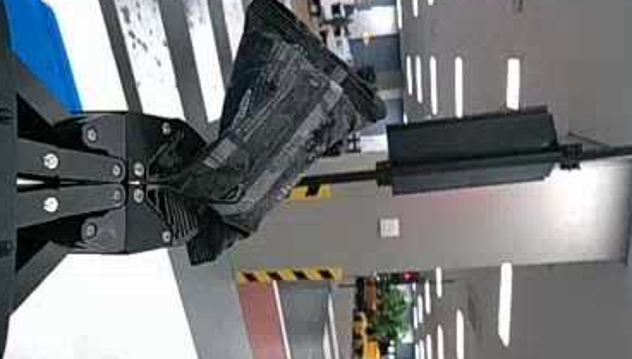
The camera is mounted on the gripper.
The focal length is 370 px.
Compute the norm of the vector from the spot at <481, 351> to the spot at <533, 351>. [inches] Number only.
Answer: 76.1
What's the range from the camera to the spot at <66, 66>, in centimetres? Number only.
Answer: 33.8
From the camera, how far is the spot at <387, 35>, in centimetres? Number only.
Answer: 1240.2
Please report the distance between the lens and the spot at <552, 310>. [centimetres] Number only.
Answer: 333.5
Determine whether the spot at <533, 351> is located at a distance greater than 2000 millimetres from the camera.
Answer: yep
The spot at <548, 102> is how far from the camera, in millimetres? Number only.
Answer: 3245
